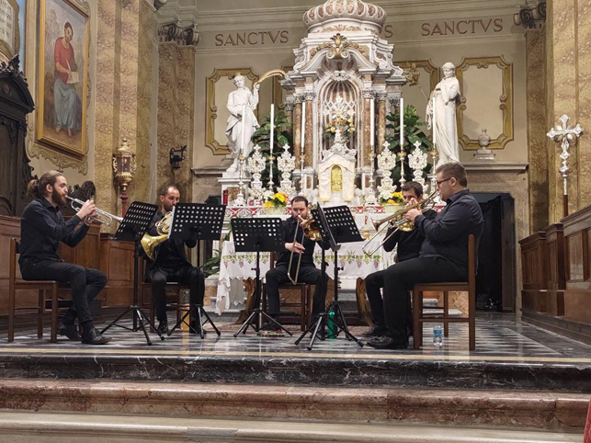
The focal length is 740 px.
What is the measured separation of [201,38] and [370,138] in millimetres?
5365

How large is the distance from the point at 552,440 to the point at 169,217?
3741mm

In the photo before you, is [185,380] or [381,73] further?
[381,73]

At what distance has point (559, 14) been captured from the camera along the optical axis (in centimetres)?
1077

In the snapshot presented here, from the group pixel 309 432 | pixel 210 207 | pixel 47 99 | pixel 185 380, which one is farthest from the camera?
pixel 47 99

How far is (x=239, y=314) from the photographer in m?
8.66

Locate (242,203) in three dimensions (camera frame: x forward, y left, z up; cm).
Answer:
(1041, 75, 25)

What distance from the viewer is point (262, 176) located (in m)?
12.2

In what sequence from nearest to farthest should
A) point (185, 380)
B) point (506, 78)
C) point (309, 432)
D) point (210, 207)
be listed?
point (309, 432) < point (185, 380) < point (210, 207) < point (506, 78)

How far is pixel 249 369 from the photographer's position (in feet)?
15.8

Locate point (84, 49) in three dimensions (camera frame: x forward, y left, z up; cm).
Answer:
(1114, 320, 261)

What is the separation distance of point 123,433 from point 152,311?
2.61 meters

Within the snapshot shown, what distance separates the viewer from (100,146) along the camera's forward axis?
11617 mm

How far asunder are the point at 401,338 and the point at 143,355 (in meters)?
1.87

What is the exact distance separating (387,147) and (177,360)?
21.8ft

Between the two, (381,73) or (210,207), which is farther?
(381,73)

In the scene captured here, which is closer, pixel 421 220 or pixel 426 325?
pixel 421 220

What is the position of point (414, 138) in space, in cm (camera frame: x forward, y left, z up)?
(1166, -188, 132)

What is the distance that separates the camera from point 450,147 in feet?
38.1

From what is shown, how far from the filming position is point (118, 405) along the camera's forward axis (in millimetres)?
4543

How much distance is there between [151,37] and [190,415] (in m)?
9.94

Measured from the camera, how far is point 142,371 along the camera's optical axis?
4.90 metres

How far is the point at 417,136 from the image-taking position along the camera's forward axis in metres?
12.3
